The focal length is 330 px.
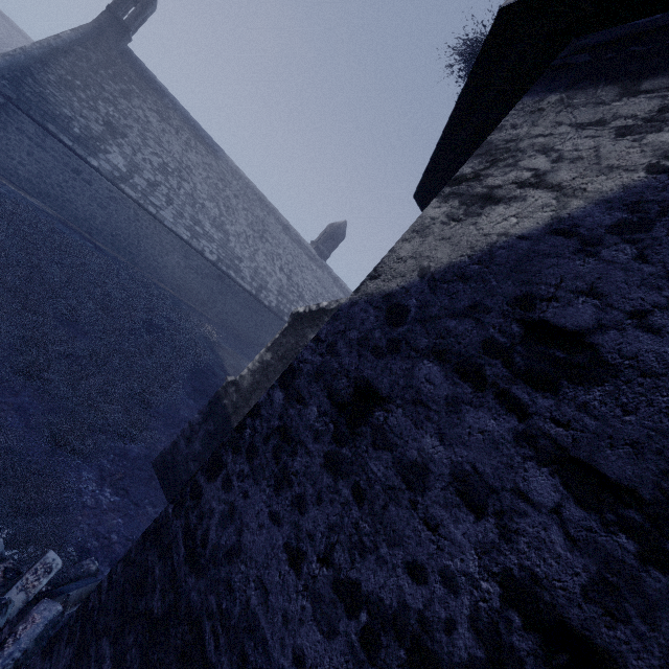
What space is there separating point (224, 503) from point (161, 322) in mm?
12166

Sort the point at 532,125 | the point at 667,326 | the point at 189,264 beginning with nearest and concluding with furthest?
1. the point at 667,326
2. the point at 532,125
3. the point at 189,264

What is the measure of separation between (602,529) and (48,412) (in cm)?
738

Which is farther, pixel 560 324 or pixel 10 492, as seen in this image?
pixel 10 492

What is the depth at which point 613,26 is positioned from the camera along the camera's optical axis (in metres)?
2.59

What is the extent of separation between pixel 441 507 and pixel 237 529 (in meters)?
1.38

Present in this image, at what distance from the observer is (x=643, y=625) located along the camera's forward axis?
1.01 metres

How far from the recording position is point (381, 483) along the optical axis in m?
1.75

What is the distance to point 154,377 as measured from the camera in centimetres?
838

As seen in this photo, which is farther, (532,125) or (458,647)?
(532,125)

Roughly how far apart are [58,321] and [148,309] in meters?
5.54

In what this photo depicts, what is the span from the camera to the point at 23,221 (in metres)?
11.4

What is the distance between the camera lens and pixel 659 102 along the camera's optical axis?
6.49ft

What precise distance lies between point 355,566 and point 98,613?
7.72 ft

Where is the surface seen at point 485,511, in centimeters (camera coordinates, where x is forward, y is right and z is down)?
(141, 64, 75)

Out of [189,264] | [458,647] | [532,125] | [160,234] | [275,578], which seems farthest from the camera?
[189,264]

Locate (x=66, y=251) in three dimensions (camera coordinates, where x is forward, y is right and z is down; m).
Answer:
(11.30, -9.06, -2.81)

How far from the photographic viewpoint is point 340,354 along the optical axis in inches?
97.4

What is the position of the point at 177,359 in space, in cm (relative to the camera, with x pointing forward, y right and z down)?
(1098, -516, 81)

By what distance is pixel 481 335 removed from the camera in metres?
1.87

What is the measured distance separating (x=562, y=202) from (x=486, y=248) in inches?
18.9

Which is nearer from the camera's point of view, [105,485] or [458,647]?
[458,647]

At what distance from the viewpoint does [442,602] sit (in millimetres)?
1334
